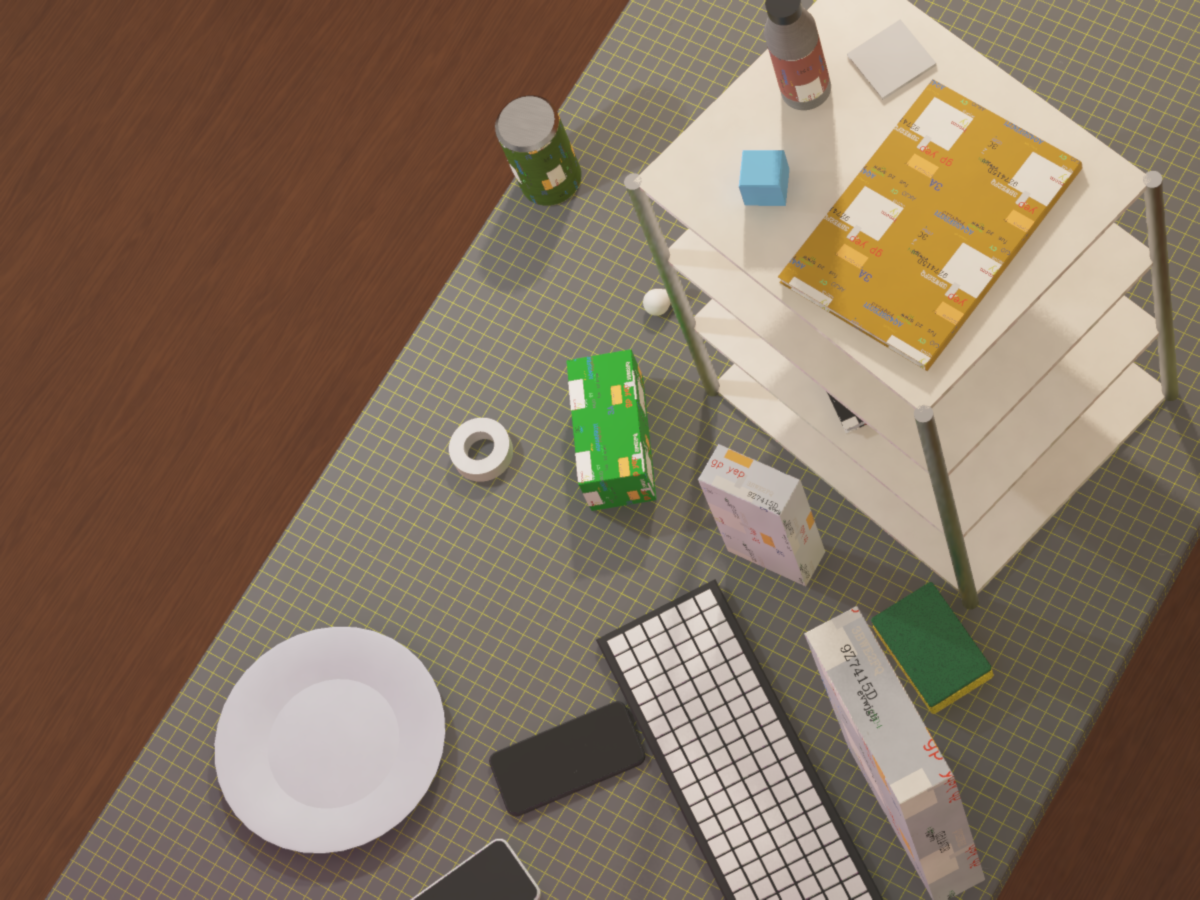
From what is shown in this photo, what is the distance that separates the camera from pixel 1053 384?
2962mm

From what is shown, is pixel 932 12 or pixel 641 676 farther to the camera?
pixel 932 12

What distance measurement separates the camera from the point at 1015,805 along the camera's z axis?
9.706ft

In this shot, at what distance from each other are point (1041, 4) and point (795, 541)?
26.74 inches

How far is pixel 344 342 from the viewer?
14.036 feet

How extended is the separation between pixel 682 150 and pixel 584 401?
40.4cm

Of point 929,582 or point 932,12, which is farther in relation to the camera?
point 932,12

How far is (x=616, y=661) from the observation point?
3080 millimetres

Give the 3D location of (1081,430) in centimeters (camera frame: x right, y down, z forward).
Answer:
(46.5, -1.9, 309.1)

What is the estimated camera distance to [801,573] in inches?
120.42

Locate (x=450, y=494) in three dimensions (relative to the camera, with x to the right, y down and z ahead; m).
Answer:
(-0.150, 0.045, 3.204)

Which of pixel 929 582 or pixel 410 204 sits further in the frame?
pixel 410 204

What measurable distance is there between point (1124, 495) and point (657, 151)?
2.040 ft

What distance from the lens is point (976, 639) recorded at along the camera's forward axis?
3032 millimetres

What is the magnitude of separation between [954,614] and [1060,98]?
1.898ft

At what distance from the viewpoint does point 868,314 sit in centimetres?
269.9

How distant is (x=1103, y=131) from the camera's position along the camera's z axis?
3.227 meters
